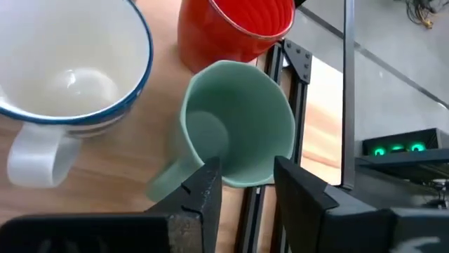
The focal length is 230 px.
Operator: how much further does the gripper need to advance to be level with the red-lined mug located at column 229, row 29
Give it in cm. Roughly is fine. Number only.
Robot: 8
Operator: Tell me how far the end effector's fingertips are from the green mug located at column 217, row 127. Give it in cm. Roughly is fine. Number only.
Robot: 14
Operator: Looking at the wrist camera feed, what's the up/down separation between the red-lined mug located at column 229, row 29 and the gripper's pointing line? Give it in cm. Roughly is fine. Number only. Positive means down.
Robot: -6
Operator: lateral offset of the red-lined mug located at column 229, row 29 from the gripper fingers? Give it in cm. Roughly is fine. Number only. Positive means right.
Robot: -1
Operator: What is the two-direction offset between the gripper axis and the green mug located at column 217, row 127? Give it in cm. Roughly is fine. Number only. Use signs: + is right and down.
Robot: -2, 3
